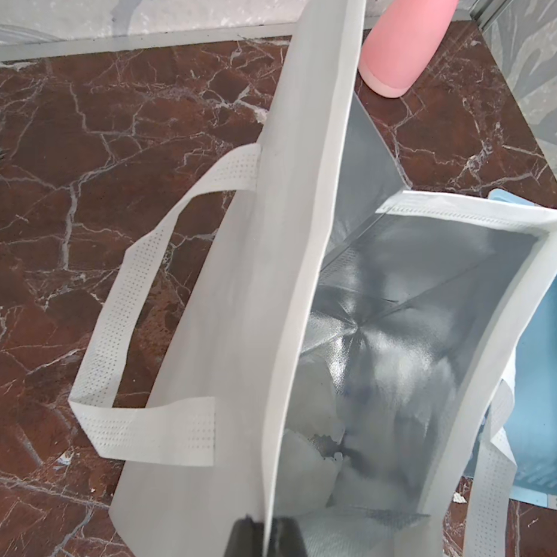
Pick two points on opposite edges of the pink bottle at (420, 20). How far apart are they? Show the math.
Actual size ≈ 7.0 cm
Edge pixels: (392, 3), (443, 35)
Size in pixels = √((443 − 392)² + (35 − 3)²) = 60 px
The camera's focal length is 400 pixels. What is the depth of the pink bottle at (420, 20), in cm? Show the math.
Distance = focal length × actual size / size in pixels = 400 × 7.0 / 60 = 46.7 cm
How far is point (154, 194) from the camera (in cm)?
41.0
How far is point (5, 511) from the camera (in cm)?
30.7
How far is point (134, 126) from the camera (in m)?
0.423
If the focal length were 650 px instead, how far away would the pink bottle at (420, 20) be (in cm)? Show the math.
Distance = focal length × actual size / size in pixels = 650 × 7.0 / 60 = 75.8 cm
